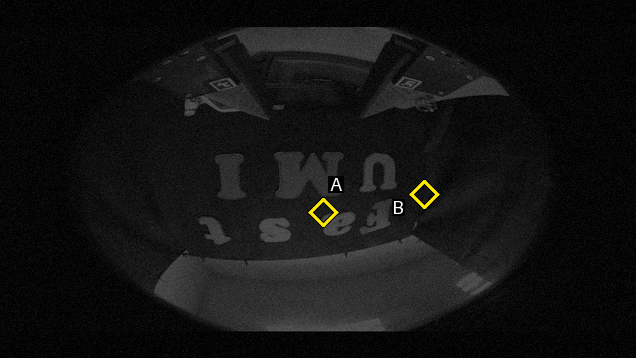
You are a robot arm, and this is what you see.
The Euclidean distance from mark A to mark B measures 0.740 m.
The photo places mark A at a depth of 0.884 m.
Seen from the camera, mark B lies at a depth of 0.949 m.
